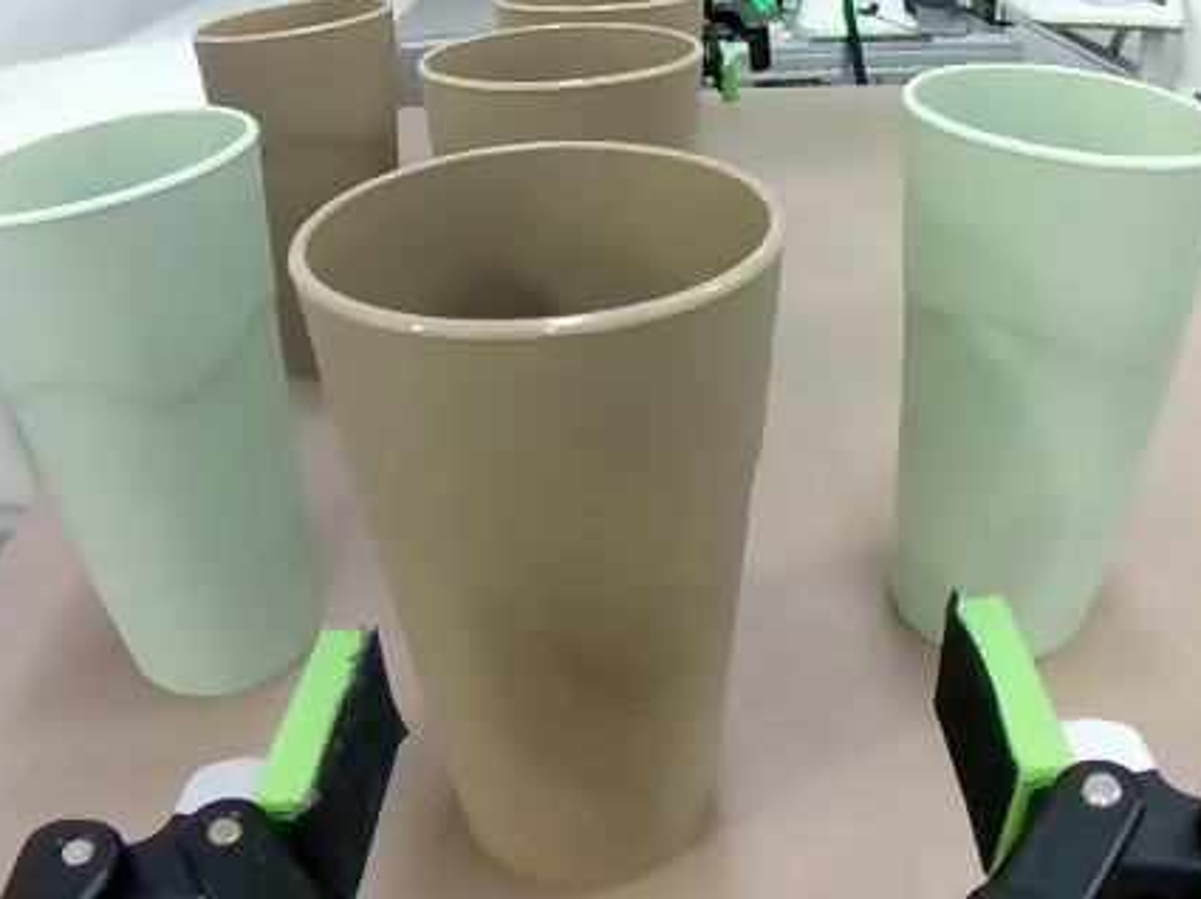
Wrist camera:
Operator: Hey, how wide's the tan cup located at (543, 637)? In centimeters, please. Answer in a sentence.
Robot: The tan cup located at (543, 637) measures 7.6 centimeters across.
Operator: how far apart the tan cup located at (543, 637) and the pale green cup located at (1063, 193)
In centimeters, please. Answer in a sentence.
Robot: The real-world distance between the tan cup located at (543, 637) and the pale green cup located at (1063, 193) is approximately 14.6 centimeters.
